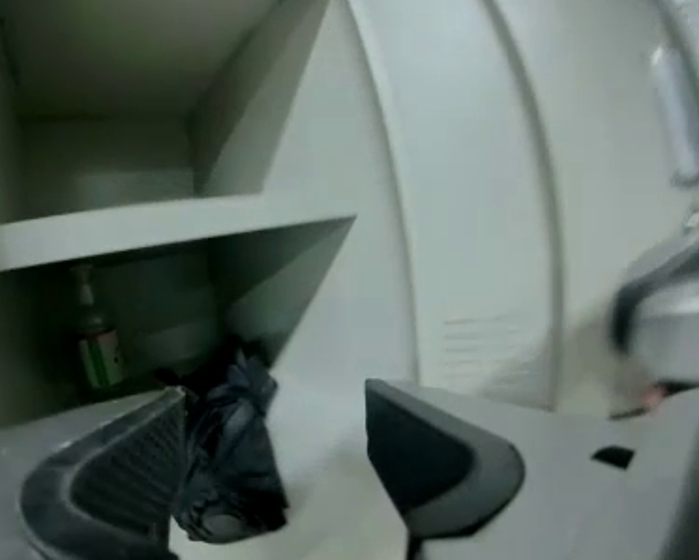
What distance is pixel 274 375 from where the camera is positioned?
1.281 ft

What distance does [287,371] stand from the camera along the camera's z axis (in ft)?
1.213

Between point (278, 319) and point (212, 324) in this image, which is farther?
point (212, 324)

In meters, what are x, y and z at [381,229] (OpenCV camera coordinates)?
(0.026, -0.040, 0.231)

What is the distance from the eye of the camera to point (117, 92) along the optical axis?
25.5 cm

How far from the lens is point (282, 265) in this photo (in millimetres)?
326

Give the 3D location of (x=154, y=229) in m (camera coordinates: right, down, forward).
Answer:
(-0.096, -0.024, 0.117)

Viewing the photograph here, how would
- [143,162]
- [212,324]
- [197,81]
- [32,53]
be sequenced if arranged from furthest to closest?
[212,324]
[143,162]
[197,81]
[32,53]

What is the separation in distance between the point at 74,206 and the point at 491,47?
536 mm

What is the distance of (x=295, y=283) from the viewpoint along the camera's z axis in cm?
32.0

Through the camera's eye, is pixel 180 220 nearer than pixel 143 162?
Yes

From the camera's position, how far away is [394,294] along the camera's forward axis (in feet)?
0.786

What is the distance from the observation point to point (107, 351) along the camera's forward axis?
0.970 feet

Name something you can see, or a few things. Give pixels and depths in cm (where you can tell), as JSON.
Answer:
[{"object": "green bottle", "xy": [100, 338], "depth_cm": 28.7}, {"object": "umbrella", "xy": [227, 454]}]

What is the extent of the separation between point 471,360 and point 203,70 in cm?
45.8

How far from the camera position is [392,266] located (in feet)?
0.766

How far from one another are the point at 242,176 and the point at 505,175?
0.980 feet

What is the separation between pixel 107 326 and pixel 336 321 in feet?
1.044
